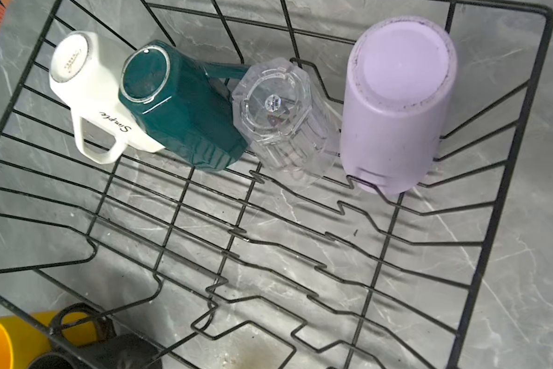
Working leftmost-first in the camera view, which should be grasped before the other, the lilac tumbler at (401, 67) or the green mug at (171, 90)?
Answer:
the green mug
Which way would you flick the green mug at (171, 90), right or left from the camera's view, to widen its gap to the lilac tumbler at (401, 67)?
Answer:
left
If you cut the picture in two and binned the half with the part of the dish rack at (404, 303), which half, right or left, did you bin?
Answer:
right
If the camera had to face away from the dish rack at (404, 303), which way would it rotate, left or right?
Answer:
left
